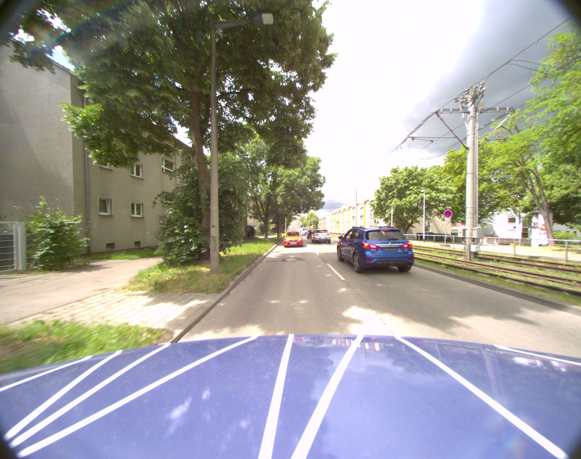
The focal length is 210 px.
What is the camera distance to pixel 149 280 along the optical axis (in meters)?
6.10

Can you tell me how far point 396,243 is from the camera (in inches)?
255

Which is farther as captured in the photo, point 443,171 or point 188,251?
point 443,171

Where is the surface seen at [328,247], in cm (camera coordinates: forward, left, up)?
(1906, -351, -169)

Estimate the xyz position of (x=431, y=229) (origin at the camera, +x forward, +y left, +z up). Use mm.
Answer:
(36805, -25327, -2)

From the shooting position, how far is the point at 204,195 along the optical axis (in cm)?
753

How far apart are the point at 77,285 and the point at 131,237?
901 cm

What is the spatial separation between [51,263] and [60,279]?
38.8 inches

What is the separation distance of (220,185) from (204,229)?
192 centimetres

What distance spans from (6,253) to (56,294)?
12.8 ft

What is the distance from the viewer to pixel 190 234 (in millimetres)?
7348

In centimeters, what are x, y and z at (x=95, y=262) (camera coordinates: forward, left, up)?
(1051, 990, -167)

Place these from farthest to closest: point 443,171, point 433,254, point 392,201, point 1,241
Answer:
1. point 443,171
2. point 392,201
3. point 433,254
4. point 1,241

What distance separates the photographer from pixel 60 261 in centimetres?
725

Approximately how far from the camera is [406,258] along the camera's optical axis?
18.9 ft

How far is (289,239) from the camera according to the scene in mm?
17743

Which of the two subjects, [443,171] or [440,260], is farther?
[443,171]

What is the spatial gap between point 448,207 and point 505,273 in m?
27.0

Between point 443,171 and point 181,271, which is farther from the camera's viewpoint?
point 443,171

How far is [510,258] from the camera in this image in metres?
11.3

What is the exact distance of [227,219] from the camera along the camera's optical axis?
27.7 feet

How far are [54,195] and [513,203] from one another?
4953cm

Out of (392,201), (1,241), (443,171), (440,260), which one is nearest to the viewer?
(1,241)
